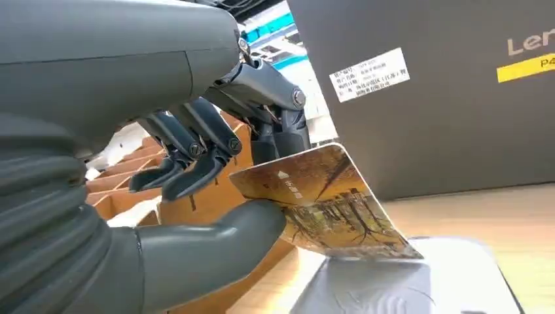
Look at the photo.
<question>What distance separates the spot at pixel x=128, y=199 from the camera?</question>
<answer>Approximately 217 millimeters</answer>
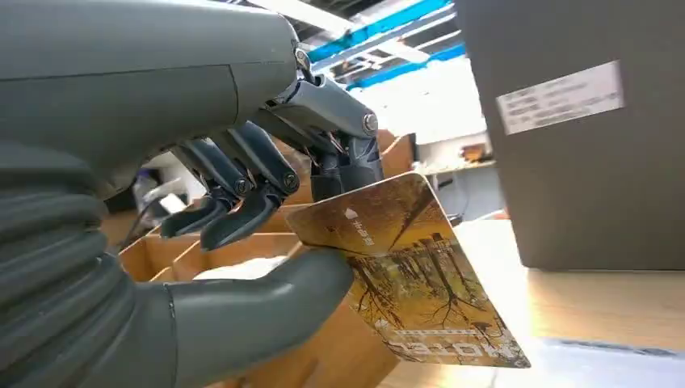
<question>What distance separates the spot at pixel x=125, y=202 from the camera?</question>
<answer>Approximately 1044 millimeters</answer>
